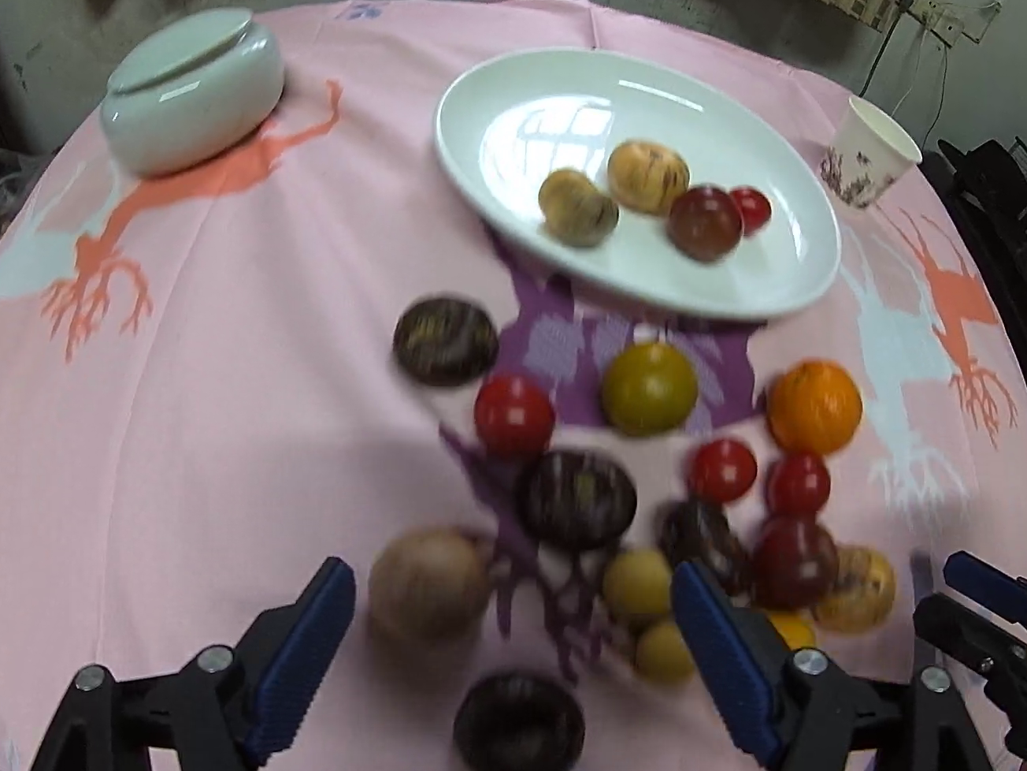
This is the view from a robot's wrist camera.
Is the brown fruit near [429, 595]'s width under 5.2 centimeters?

Yes

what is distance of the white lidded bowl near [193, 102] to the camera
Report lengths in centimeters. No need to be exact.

19

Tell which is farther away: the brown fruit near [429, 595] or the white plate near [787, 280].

white plate

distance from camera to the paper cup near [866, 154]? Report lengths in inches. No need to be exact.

9

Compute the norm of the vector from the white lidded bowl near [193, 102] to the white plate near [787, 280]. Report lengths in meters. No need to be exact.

0.37

